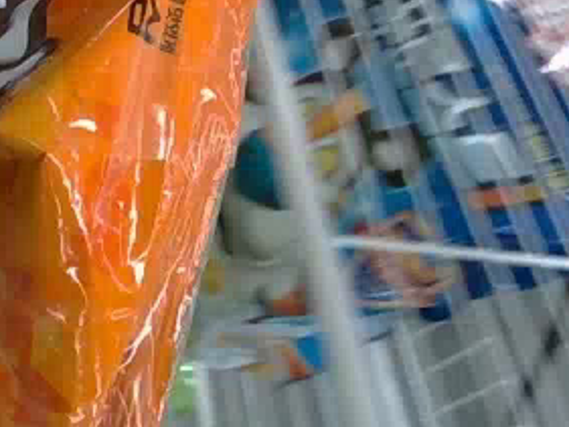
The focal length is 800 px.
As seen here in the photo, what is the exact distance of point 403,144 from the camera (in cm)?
42.8

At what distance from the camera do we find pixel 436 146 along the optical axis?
42.1 centimetres

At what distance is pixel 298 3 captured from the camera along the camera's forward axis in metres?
0.477

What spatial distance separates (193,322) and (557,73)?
0.254 meters

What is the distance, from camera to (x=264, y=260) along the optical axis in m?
0.466

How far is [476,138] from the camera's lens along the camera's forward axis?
0.417m

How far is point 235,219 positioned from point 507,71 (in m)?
0.171

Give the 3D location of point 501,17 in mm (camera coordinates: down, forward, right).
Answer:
(-106, 441, 114)

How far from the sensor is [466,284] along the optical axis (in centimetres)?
40.7

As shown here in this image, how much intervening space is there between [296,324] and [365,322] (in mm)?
45

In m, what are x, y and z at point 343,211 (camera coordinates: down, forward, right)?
(-0.002, 0.442, 0.030)

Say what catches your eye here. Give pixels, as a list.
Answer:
- glossy orange bag [106,160]

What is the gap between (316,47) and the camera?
1.538 ft

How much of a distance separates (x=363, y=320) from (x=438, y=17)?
0.167m

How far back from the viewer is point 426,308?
42.1 centimetres
